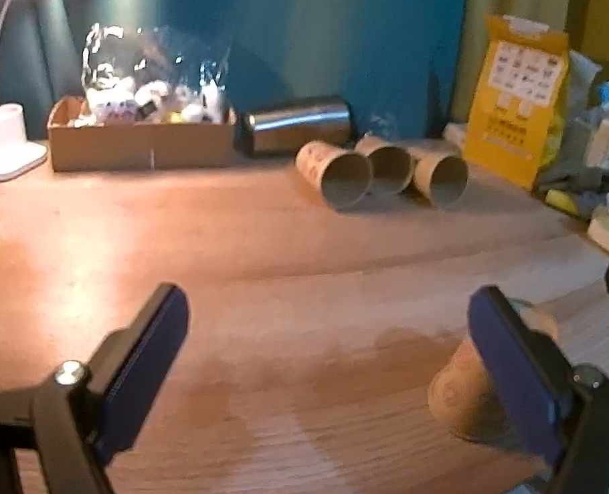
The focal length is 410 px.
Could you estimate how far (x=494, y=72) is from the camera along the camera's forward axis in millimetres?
580

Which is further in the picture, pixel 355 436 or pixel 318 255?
pixel 318 255

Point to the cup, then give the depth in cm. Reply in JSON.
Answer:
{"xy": [462, 394], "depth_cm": 24.2}

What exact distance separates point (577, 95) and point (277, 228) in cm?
56.7

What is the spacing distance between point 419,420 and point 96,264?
304 mm

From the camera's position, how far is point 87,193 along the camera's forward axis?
0.451m

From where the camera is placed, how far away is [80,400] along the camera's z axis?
7.4 centimetres

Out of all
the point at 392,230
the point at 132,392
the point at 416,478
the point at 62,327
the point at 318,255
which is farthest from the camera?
the point at 392,230

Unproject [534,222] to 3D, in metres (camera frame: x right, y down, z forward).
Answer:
(0.320, -0.025, 0.512)

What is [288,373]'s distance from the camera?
0.289 metres

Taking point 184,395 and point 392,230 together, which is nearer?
point 184,395

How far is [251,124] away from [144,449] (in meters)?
0.453

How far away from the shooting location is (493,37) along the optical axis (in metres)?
0.559

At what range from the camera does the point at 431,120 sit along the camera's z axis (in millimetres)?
746

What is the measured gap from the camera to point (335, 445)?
0.244 meters

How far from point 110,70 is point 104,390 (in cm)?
52.5

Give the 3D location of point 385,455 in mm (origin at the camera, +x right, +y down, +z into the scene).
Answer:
(49, 137, 239)

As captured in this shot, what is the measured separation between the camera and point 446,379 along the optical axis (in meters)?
0.259
